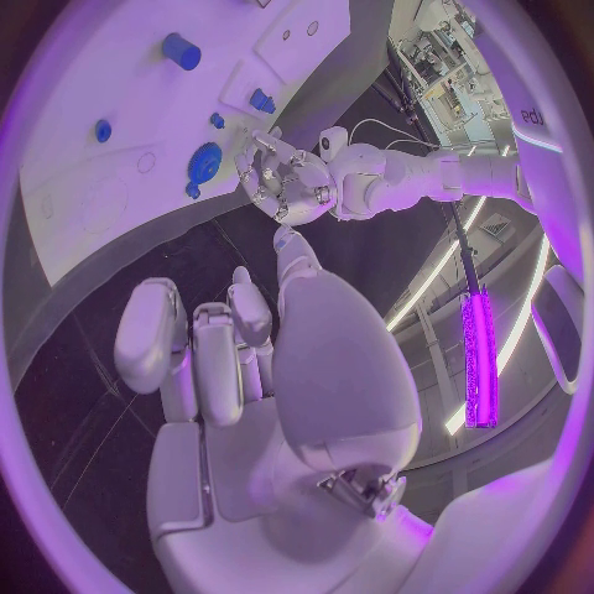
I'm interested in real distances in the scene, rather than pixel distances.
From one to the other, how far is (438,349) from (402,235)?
154.4 cm

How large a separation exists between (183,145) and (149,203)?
0.082 metres

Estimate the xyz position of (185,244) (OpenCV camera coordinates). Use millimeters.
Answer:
(-546, -215, 748)

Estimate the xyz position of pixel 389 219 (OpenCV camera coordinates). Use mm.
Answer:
(568, -356, 833)

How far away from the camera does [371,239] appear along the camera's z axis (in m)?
0.885

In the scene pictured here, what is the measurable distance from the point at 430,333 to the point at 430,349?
0.223 m

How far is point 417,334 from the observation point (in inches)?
85.13

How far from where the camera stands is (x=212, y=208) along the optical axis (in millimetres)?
361

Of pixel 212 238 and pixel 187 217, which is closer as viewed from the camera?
pixel 187 217

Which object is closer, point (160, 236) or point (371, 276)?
point (160, 236)

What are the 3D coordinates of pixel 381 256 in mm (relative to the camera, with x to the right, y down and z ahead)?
(554, -194, 923)

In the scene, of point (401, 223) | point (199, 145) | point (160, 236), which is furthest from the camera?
point (401, 223)

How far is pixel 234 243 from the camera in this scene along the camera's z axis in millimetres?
946

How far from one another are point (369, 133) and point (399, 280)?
29.80 inches

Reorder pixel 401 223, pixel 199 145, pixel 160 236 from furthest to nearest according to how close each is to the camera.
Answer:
pixel 401 223
pixel 160 236
pixel 199 145

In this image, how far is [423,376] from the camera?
187.1cm

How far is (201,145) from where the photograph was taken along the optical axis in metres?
0.184

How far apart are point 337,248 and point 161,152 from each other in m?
0.882

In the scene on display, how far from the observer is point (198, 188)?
0.233 meters

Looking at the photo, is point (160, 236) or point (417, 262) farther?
point (417, 262)

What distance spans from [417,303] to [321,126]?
273.7 cm

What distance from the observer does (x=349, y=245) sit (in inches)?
35.63

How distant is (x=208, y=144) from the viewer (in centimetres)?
19.0
